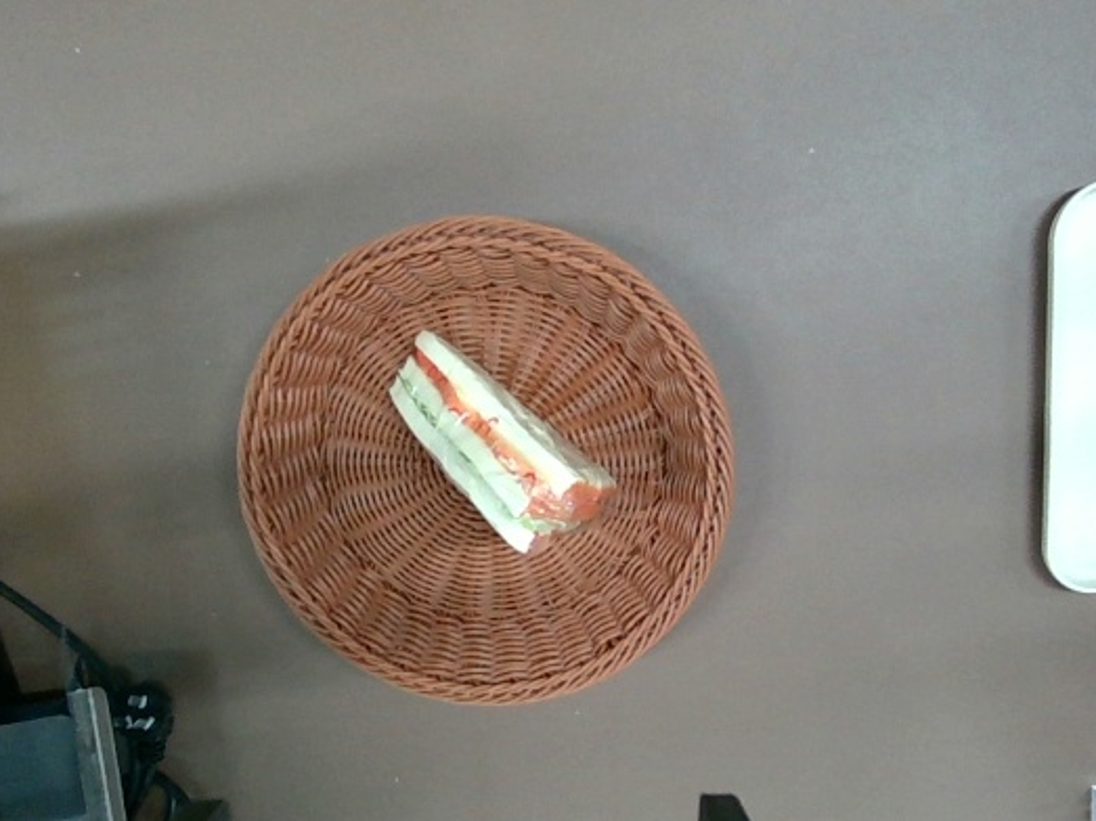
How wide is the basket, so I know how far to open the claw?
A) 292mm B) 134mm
A
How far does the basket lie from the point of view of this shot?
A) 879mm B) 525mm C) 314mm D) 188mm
B
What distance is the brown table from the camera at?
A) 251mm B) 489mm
B
